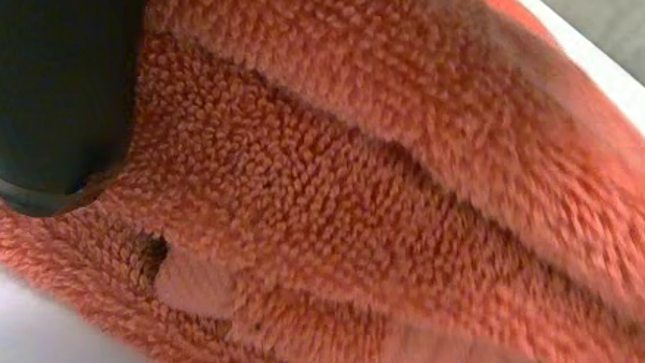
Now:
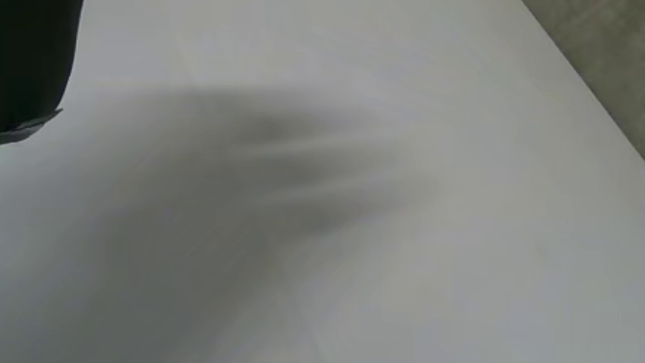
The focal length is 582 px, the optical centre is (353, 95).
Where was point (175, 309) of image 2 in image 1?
out of view
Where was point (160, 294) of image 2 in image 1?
out of view
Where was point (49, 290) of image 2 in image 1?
out of view
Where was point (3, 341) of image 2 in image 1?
out of view
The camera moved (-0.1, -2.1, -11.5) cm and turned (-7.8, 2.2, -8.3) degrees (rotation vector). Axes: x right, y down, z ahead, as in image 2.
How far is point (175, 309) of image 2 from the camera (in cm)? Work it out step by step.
Same point in image 1: out of view, so can't triangulate
Depth by eye ≈ 18.6 cm
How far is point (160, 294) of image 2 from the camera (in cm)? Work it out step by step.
Same point in image 1: out of view, so can't triangulate
Depth by eye ≈ 18.7 cm
